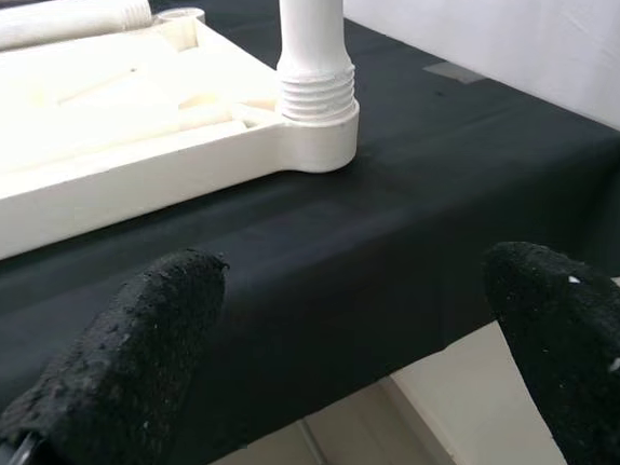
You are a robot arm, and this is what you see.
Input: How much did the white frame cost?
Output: I can't tell its price from the photo.
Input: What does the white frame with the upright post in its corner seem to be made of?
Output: It seems to be made of plastic.
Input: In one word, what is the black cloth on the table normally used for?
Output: Covering
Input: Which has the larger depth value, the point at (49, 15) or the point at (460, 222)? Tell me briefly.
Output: I think the point at (49, 15).
